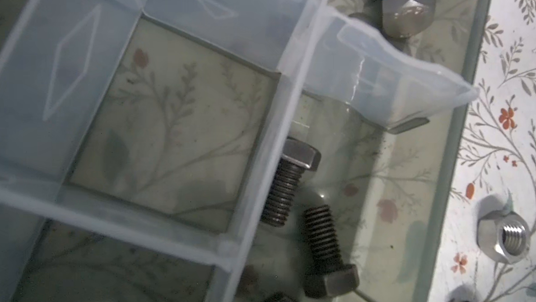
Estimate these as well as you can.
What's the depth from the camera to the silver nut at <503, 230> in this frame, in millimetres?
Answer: Roughly 168 millimetres.
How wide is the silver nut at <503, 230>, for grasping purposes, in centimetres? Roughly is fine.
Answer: About 3 centimetres, judging by the image.
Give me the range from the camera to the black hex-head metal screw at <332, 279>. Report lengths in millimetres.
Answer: Looks like 118 millimetres.
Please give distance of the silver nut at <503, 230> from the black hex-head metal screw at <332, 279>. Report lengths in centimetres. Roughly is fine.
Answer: Just about 11 centimetres.
